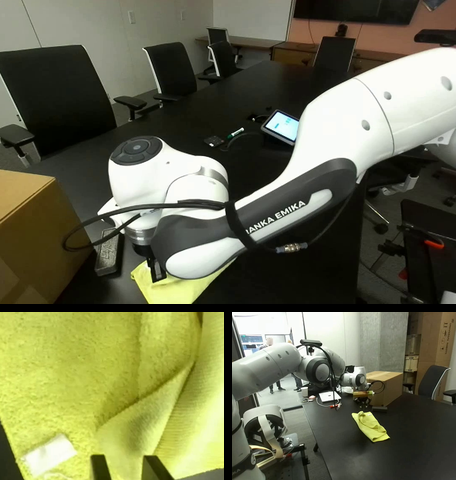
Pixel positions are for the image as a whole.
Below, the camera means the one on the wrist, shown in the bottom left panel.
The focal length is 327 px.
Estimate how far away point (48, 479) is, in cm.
22.3
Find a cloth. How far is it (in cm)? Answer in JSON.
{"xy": [46, 372], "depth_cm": 20.6}
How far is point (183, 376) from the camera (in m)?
0.191
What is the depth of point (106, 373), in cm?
20.2
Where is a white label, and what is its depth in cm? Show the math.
Location: (49, 454)
Endpoints: (28, 467), (70, 441)
Size in the image = √((70 − 28)² + (467 − 441)²) = 49 px
Real size ≈ 3.4 cm
Distance = focal length × real size / size in the image = 327 × 3.4 / 49 = 22.7 cm
